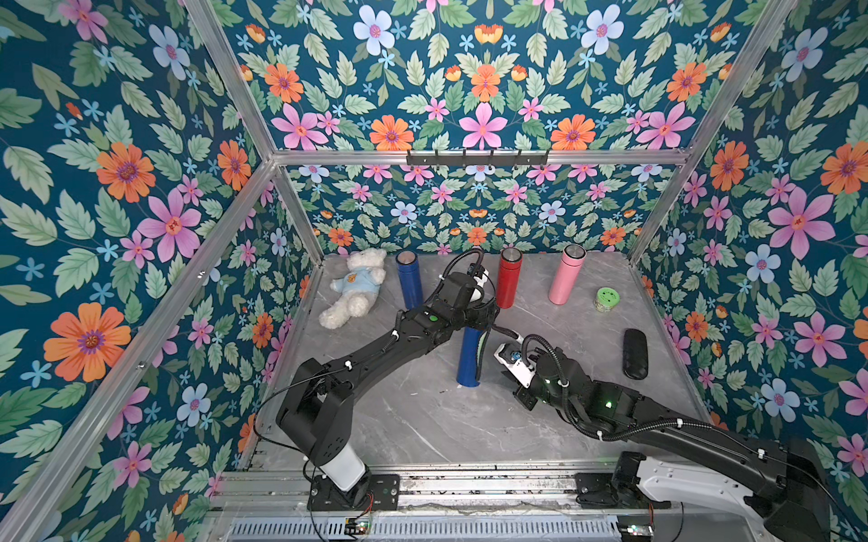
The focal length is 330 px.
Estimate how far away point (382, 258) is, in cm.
109.6
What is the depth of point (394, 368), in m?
0.55
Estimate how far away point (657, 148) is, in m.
0.95
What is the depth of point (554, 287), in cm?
105.5
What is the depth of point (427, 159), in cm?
93.4
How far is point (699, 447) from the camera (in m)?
0.47
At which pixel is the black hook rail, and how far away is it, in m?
(436, 160), 0.936 m
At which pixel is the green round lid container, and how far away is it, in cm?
(606, 298), 104.5 cm
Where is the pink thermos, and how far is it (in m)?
(573, 255), 0.933 m
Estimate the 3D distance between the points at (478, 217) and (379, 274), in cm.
39.2
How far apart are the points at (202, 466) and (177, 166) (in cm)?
63.9
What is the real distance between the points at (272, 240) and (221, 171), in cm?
25.4
